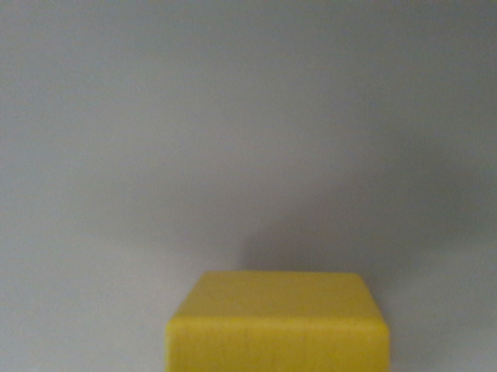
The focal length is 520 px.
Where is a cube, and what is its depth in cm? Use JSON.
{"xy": [259, 341], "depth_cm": 9.2}
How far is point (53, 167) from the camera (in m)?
0.147
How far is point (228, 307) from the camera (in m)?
0.099
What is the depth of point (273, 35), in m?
0.140
